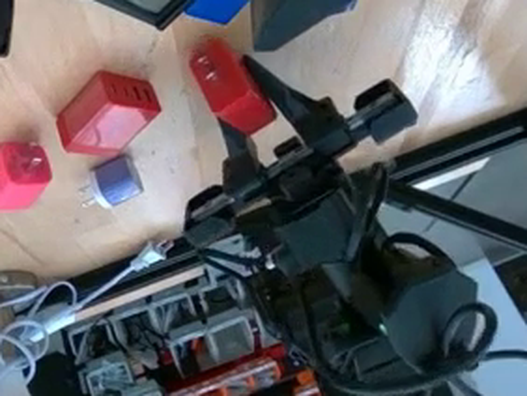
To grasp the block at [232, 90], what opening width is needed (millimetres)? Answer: 31 mm wide.
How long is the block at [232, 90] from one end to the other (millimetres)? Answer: Best guess, 69 mm.
